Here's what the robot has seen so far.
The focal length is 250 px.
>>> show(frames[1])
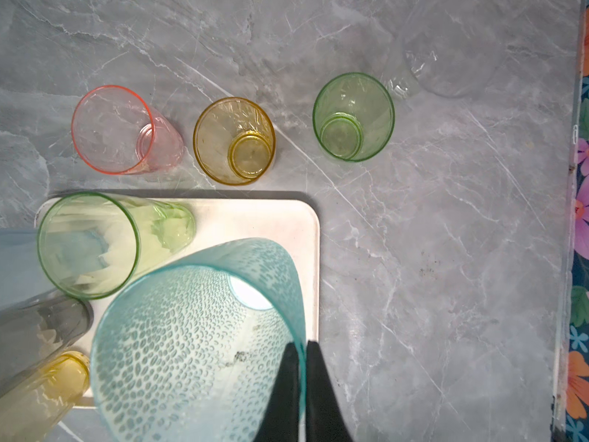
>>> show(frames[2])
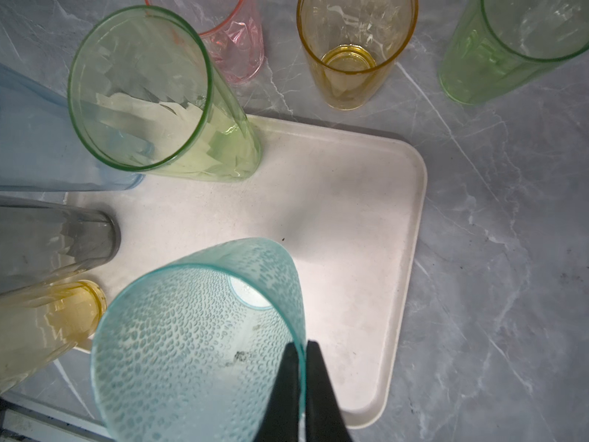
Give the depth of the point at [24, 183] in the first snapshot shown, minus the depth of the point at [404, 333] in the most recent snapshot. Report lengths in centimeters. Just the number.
9.5

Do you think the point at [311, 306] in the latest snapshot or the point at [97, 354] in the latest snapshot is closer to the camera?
point at [97, 354] in the latest snapshot

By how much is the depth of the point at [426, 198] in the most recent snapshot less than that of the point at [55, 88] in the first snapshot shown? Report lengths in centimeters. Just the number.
9.0

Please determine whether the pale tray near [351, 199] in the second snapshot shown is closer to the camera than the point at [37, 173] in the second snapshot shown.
No

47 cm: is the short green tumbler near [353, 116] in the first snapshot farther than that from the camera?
No

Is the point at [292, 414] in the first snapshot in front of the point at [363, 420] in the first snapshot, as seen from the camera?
Yes

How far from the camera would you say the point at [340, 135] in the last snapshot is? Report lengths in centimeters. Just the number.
25.0

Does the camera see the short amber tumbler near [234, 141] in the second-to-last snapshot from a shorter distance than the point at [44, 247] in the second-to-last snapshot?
No

